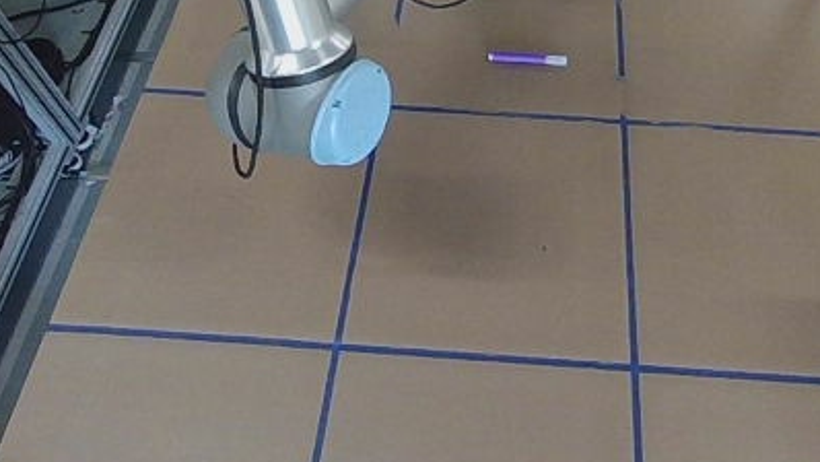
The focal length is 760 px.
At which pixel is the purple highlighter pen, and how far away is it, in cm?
(518, 58), 130.8 cm
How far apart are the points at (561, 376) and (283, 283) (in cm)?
40.8
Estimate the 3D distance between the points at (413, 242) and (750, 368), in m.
0.494
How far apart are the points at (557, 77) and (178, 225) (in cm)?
64.7
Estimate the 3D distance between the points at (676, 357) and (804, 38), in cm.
65.2
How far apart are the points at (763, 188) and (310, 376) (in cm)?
72.2
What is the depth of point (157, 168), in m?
1.188
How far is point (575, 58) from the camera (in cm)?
131.5
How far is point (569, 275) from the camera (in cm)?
108.7
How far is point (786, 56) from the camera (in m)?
1.323
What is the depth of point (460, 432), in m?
0.964
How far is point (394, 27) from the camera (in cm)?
135.7
